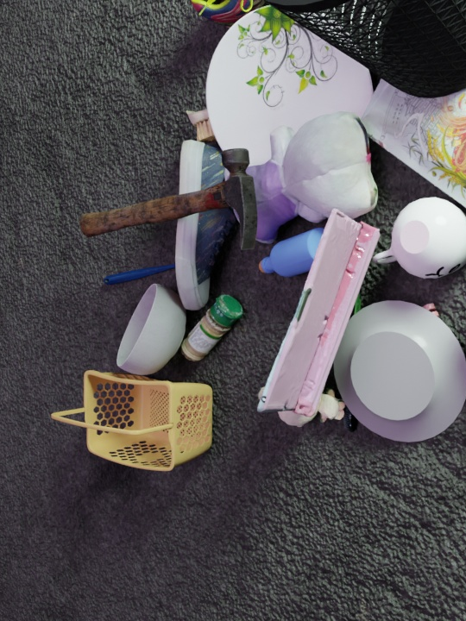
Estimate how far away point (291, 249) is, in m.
0.991
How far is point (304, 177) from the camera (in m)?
0.929
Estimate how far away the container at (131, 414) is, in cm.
111.9
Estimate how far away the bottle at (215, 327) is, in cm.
111.1
